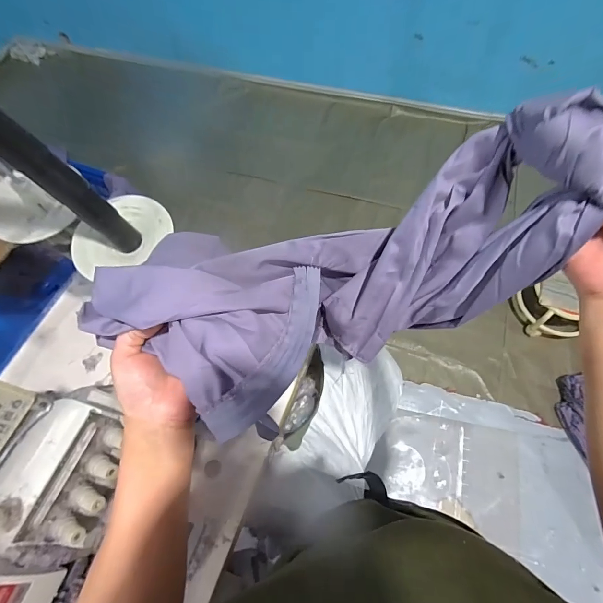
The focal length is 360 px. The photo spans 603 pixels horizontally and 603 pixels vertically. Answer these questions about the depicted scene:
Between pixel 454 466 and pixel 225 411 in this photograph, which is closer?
pixel 225 411

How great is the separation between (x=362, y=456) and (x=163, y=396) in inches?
31.99

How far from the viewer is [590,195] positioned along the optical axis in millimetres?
253

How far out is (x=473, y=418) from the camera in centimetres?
130.5

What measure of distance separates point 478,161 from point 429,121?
1929mm

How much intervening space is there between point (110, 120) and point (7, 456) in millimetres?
1850

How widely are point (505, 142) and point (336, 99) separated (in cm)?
215.5

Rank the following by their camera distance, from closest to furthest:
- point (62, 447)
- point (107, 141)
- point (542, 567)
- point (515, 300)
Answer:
point (62, 447) → point (542, 567) → point (515, 300) → point (107, 141)

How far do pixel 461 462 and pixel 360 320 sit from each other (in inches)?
44.79

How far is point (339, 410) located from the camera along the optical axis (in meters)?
0.965

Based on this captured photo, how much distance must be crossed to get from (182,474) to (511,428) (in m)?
1.344

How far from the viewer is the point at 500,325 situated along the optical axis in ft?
4.955

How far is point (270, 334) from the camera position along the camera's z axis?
324 mm

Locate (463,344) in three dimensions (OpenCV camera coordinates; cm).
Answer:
(73.3, 19.9, 156.0)

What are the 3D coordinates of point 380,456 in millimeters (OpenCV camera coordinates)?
(297, 578, 1280)

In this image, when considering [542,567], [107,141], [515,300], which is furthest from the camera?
[107,141]

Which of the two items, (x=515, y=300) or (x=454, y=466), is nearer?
(x=454, y=466)

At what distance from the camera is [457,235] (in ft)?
1.184

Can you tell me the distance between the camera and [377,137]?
6.696 ft

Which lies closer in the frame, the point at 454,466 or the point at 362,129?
the point at 454,466

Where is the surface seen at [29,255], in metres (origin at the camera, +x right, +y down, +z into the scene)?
(-0.889, -0.145, 1.225)

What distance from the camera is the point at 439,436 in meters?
1.298

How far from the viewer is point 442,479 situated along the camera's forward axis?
4.041ft
